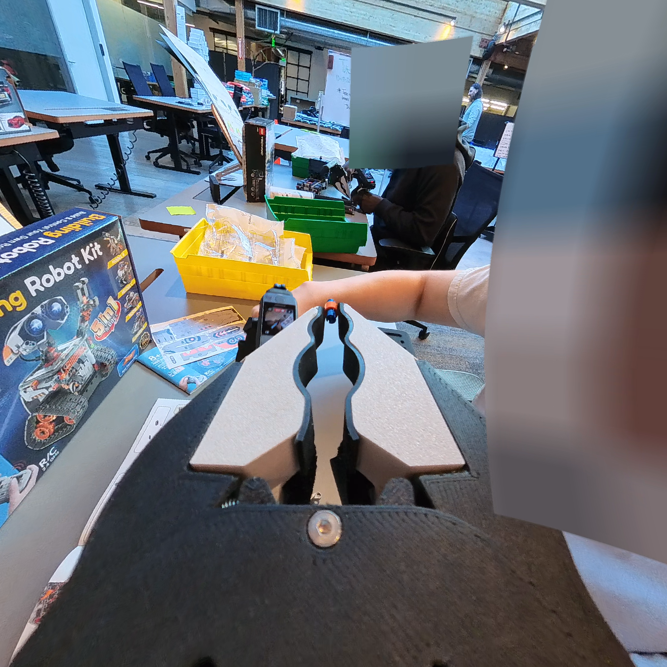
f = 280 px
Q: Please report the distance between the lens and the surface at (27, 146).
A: 5.1 ft.
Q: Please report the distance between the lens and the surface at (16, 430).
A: 0.9 ft.
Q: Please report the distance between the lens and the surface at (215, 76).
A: 4.1 ft.
